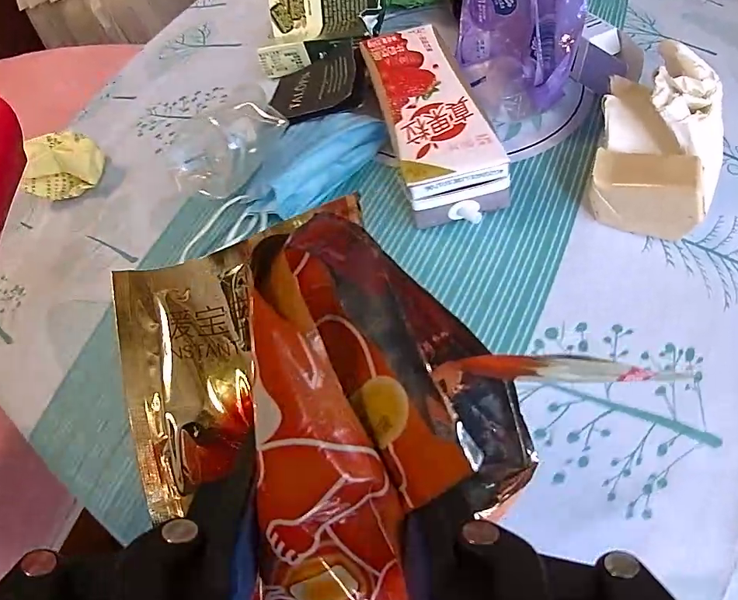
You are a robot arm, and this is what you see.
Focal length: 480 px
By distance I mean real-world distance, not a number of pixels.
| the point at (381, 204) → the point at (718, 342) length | 172 millimeters |
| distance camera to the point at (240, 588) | 66 millimeters |
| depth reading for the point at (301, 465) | 90 millimeters |
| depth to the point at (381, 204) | 232 millimeters |
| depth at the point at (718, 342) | 165 millimeters |
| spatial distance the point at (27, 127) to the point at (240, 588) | 948 millimeters |
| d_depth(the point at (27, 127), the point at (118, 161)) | 380 millimeters |
